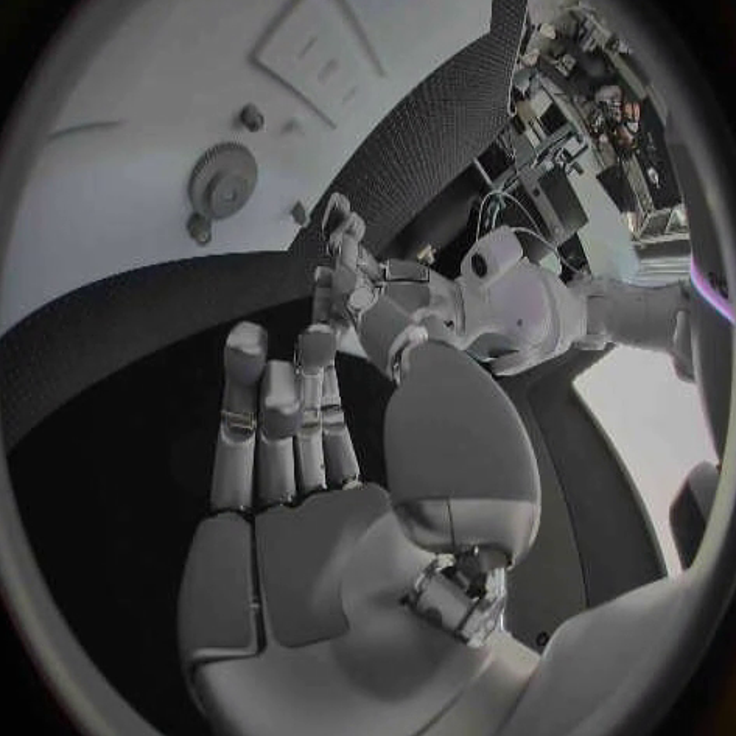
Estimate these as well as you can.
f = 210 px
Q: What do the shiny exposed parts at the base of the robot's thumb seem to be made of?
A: Metal
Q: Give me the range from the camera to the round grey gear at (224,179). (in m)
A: 0.111 m
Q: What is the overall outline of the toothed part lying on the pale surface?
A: Round, like a disc
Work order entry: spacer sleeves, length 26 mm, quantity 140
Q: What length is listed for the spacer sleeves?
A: 26 mm
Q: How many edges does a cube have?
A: 12 edges
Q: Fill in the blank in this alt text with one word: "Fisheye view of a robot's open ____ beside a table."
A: Hand
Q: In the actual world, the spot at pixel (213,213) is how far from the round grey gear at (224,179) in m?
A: 0.027 m
